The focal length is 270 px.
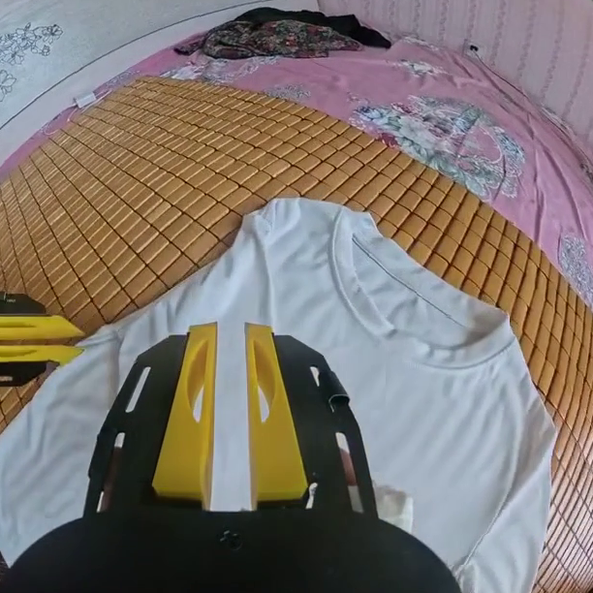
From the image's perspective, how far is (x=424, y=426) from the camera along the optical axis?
0.722 feet

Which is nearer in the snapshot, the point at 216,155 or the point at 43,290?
the point at 43,290

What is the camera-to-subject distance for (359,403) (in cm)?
22.8

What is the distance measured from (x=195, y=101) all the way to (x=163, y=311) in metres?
0.489

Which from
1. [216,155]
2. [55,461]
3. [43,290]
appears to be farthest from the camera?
[216,155]

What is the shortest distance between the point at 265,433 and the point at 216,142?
17.41 inches

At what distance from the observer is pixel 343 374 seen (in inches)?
9.39

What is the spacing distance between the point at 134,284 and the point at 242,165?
0.729 ft

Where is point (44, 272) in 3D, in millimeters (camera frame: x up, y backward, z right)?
(47, -280, -357)

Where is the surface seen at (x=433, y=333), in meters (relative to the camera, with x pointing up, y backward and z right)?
(-0.033, -0.258, 0.138)

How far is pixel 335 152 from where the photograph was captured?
38.2cm

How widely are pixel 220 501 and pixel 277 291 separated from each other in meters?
0.201

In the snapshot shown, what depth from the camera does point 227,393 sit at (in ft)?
0.728

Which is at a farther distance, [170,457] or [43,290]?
[43,290]

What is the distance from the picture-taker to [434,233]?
317mm

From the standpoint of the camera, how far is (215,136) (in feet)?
1.307

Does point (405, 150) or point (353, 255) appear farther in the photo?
point (405, 150)

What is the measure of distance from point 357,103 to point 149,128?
0.399 m

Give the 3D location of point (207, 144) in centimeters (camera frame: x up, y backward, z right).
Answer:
(24.6, -38.6, -12.9)

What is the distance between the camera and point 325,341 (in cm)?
25.1

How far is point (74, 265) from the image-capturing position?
0.284 meters

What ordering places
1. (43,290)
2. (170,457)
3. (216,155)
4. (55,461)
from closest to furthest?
(170,457)
(55,461)
(43,290)
(216,155)

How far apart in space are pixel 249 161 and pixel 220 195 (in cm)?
7.7
